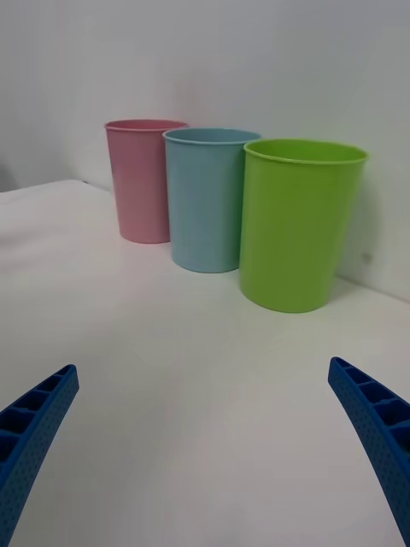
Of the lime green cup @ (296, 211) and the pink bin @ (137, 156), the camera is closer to the lime green cup.
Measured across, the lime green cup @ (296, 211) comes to 0.140 metres.
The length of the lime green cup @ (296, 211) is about 0.264 metres.
